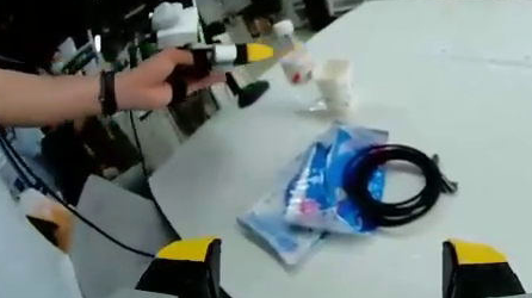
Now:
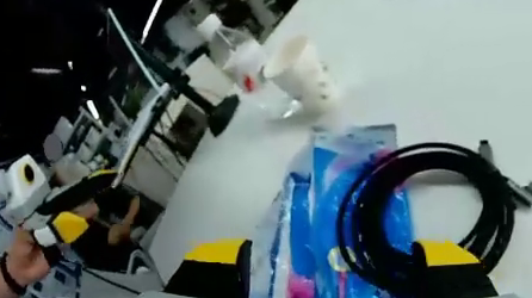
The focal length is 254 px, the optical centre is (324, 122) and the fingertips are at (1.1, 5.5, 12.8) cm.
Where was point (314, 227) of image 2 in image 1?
[327, 173]
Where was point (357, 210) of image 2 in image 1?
[354, 172]
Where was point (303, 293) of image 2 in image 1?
[311, 209]
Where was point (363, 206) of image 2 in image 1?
[359, 169]
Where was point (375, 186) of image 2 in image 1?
[367, 161]
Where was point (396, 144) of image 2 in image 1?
[385, 142]
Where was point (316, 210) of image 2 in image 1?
[331, 164]
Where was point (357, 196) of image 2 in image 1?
[356, 163]
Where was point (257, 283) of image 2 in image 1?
[270, 206]
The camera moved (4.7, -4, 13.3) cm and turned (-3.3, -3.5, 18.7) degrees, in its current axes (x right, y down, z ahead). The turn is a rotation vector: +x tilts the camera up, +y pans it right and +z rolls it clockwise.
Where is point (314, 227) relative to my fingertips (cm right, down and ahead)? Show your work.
Same point in image 1: (327, 173)
Lens distortion: too large to triangulate
Depth ≈ 17.2 cm
Right of the camera ≈ -0.7 cm
Down from the camera ≈ 7.5 cm
From the fingertips = (right, down, depth) - fingertips = (-0.7, 7.5, 17.2) - (1.1, 5.5, 12.8) = (-1.8, 2.0, 4.4) cm
Between the fingers? no
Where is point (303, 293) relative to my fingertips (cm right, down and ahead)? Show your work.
Same point in image 1: (311, 209)
Lens distortion: too large to triangulate
Depth ≈ 14.7 cm
Right of the camera ≈ -1.4 cm
Down from the camera ≈ 11.9 cm
From the fingertips = (right, down, depth) - fingertips = (-1.4, 11.9, 14.7) - (1.1, 5.5, 12.8) = (-2.5, 6.4, 1.9) cm
Between the fingers? no
